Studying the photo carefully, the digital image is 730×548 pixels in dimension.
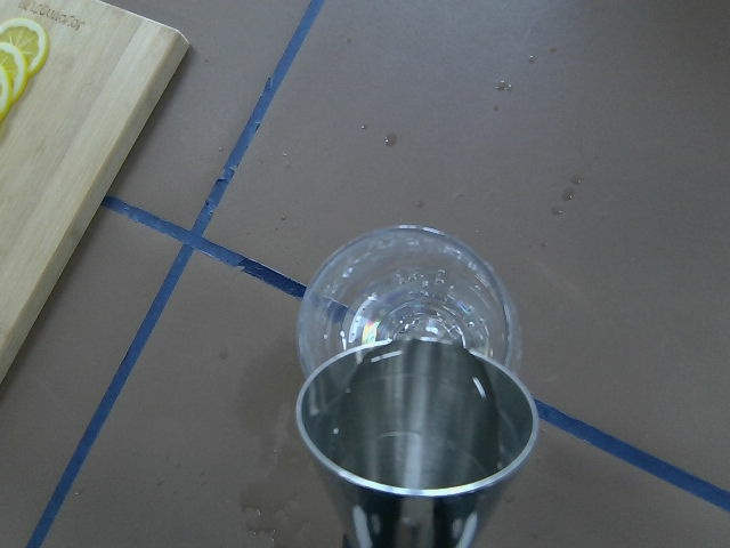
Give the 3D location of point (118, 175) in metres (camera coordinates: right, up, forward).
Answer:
(-0.193, 0.079, 0.413)

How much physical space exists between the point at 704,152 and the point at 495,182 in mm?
133

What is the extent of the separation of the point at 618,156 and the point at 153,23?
361 mm

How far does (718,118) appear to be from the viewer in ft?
1.127

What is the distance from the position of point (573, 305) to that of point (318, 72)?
0.248 metres

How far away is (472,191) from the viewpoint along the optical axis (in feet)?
1.189

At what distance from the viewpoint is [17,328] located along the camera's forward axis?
38.9cm

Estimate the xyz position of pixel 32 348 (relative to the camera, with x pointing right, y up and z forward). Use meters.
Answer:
(-0.250, -0.054, 0.398)

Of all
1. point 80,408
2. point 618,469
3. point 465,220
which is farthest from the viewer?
point 80,408

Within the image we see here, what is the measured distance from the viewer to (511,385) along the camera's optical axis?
196 mm

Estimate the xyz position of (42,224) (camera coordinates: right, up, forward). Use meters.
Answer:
(-0.242, 0.040, 0.397)

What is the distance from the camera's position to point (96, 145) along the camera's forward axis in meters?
0.403

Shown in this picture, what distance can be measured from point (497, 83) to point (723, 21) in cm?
15.4

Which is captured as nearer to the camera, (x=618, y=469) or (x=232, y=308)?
(x=618, y=469)

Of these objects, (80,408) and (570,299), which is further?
(80,408)

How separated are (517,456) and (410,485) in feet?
0.132

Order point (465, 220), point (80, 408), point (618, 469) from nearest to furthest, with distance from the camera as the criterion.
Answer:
point (618, 469) < point (465, 220) < point (80, 408)

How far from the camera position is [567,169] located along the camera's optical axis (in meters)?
0.354

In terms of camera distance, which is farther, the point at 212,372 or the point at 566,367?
the point at 212,372

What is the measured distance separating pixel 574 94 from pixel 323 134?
0.177m

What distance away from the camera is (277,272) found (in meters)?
0.376

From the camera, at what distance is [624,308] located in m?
0.332

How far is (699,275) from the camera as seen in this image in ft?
1.075
